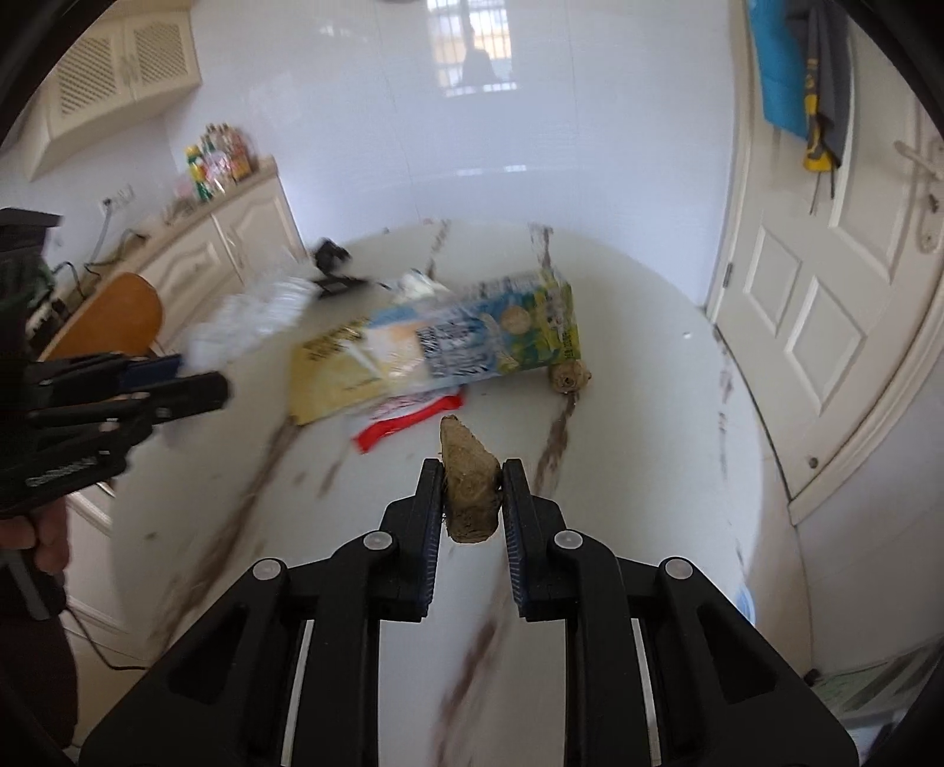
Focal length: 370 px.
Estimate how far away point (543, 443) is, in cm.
18.7
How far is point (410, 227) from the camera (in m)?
0.457
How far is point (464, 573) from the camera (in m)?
0.142
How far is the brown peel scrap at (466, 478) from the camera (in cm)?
11.6
